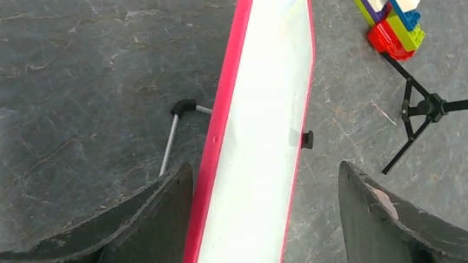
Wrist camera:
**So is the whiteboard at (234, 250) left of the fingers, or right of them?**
The whiteboard at (234, 250)? left.

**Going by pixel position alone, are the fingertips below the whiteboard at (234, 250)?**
No.

